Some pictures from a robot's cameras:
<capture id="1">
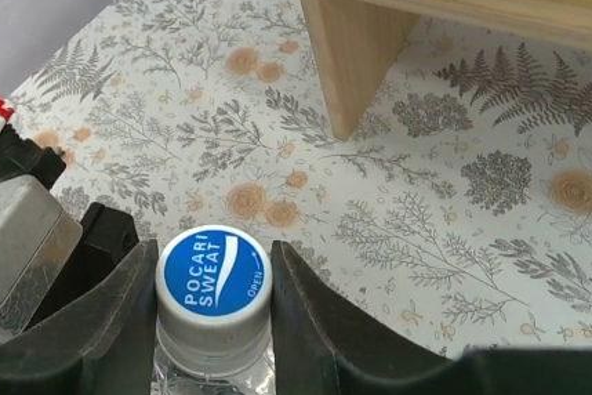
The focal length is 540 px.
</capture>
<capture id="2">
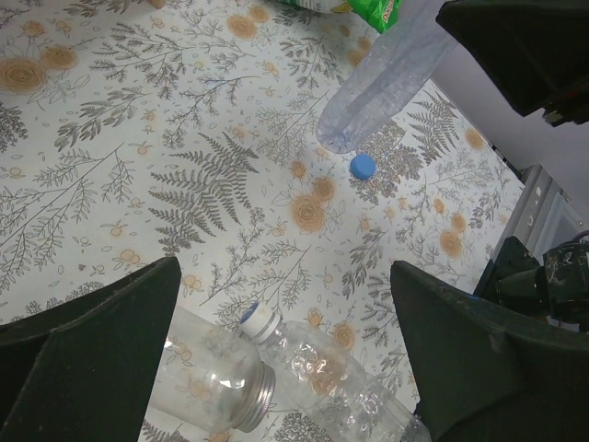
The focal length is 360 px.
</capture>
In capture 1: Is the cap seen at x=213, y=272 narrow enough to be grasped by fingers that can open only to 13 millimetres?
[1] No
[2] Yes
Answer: 1
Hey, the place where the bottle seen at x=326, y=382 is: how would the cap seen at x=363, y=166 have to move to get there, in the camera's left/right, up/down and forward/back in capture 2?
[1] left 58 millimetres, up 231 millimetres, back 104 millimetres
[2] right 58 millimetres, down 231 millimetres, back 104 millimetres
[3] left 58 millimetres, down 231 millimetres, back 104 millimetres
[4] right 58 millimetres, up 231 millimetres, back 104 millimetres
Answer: 3
